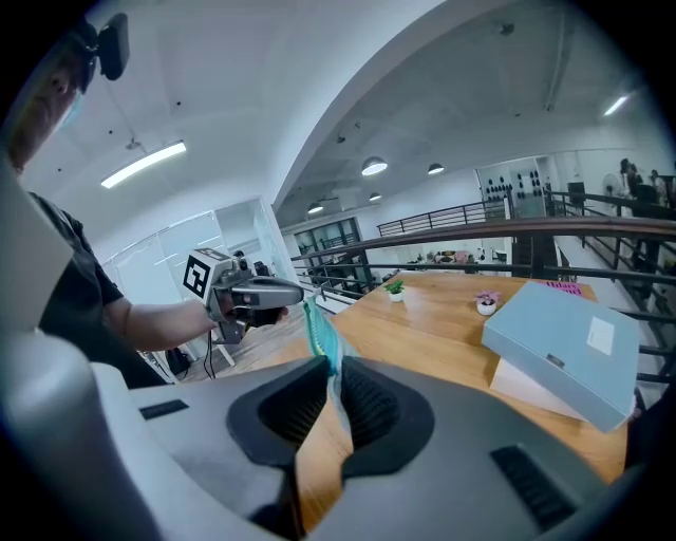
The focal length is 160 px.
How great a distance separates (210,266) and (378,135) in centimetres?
492.2

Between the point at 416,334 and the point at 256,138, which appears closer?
the point at 416,334

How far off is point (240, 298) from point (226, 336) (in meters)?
0.088

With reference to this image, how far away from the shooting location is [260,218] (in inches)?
122.32

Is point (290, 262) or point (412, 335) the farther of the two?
point (290, 262)

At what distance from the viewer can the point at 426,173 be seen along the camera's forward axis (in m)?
4.714

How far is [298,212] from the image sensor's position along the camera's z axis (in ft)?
17.494

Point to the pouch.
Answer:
(320,330)

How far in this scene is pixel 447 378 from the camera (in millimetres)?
287

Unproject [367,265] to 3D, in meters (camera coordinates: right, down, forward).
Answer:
(0.281, -0.097, 1.486)

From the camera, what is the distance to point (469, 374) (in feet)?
0.881

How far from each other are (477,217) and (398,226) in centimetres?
320.2

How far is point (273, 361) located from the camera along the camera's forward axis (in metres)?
0.552

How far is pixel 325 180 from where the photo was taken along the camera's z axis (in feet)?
17.016

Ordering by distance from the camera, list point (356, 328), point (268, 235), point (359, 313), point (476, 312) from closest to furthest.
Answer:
point (476, 312), point (356, 328), point (359, 313), point (268, 235)

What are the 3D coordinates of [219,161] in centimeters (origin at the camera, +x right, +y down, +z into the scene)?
(-215.9, -210.7, 215.2)

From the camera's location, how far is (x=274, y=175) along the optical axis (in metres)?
2.292

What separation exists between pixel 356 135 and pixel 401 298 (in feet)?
14.057
